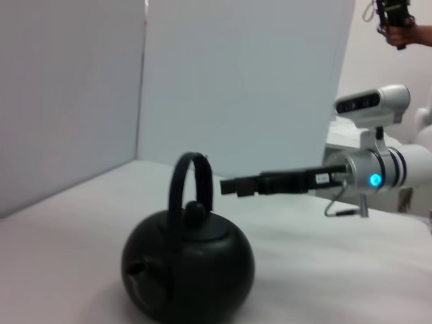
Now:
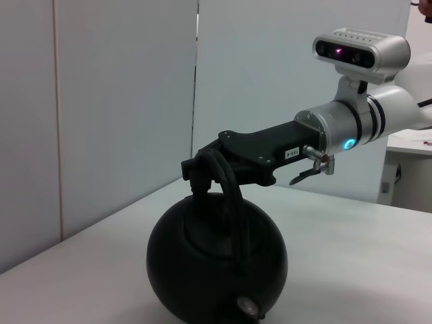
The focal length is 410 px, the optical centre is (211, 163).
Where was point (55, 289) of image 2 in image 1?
out of view
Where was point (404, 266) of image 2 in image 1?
[335, 255]
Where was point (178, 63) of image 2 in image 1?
[126, 45]
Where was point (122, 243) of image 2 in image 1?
[55, 227]
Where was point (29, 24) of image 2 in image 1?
out of view
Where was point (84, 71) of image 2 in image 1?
[19, 45]
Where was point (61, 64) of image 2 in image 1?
out of view
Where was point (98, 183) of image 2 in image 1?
[33, 164]
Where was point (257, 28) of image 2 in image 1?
[208, 16]
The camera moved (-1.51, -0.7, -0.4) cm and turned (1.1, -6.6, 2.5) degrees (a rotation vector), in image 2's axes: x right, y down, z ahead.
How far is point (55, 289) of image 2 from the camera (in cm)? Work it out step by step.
Match in image 1: out of view, so can't triangulate
Depth ~ 46.1 cm
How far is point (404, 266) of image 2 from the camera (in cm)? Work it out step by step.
Match in image 1: (335, 255)
Lens distortion: small
With the camera's turn undone = (335, 255) rotated by (-1.1, 6.6, -2.5) degrees = (394, 261)
Shift in x = 394 - 404 = -10 px
Pixels from centre = 394 - 211 = 183 px
Depth = (focal length * move right - pixels from centre * move ahead) / shift = (410 * (-1.51) - 183 * (-0.4)) / (-10) = (-619.1 - (-73.2)) / (-10) = -545.9 / (-10) = 54.6 cm
